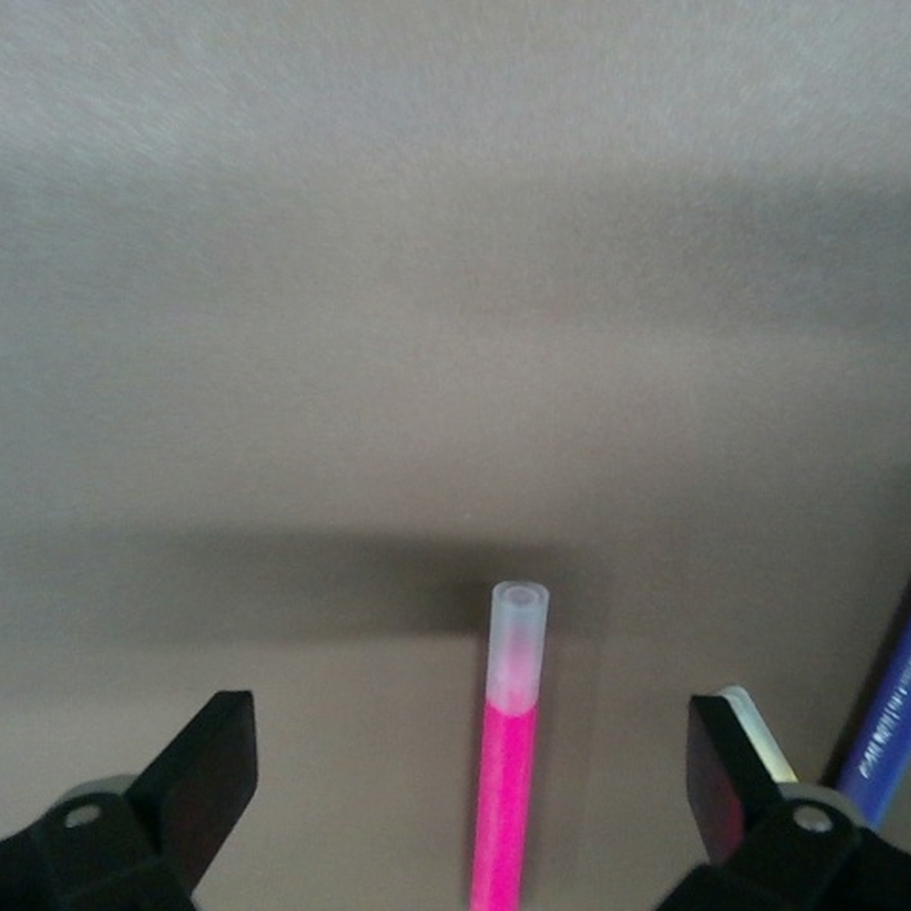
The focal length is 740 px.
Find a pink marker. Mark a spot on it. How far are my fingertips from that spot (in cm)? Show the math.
Where the fingertips would meet: pixel (472, 741), depth: about 16.4 cm
Pink marker: pixel (519, 602), depth: about 20.8 cm
Forward = object depth - fingertip depth = 20.8 - 16.4 = 4.4 cm
Right of the fingertips: about 1.1 cm
Down from the fingertips: about -2.3 cm
Straight-line distance = sqrt(forward^2 + right^2 + down^2) = sqrt(4.4^2 + 1.1^2 + (-2.3)^2) = 5.1 cm
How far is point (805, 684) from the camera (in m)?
0.23
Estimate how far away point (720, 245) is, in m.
0.18
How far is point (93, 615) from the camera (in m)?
0.20
